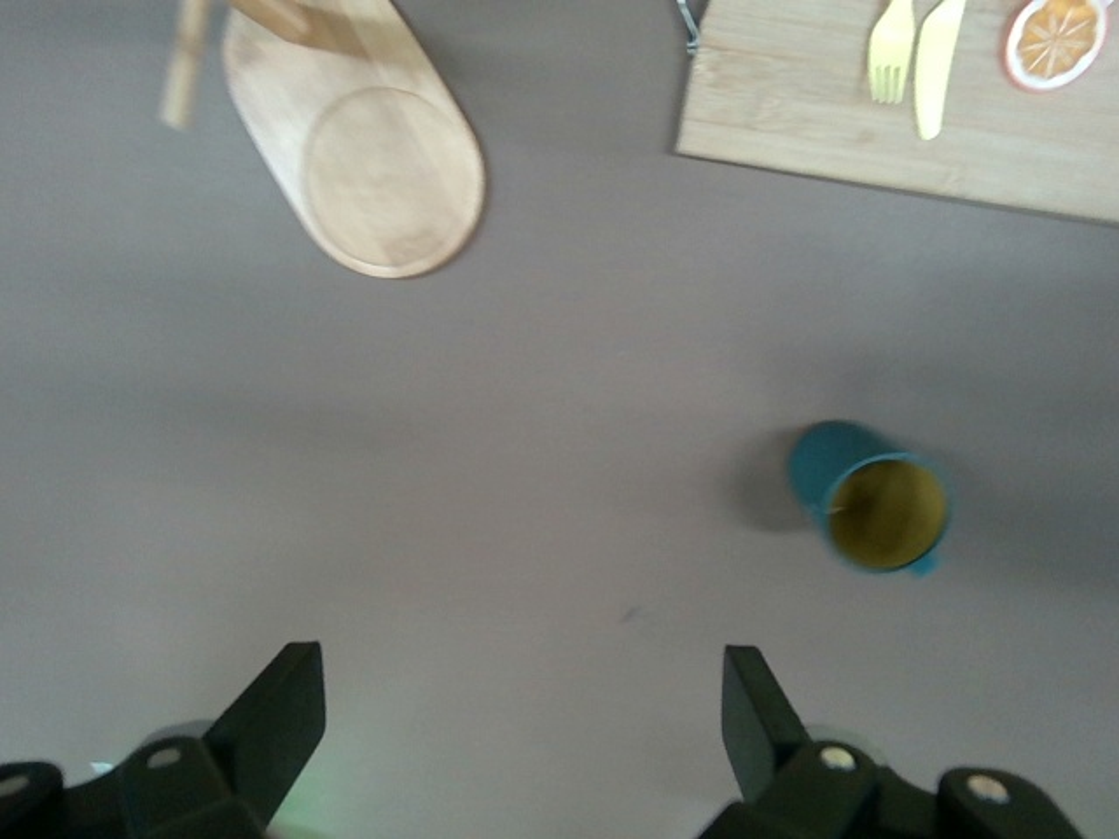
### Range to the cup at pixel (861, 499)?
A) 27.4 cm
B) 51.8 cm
B

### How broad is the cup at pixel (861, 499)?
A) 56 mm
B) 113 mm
B

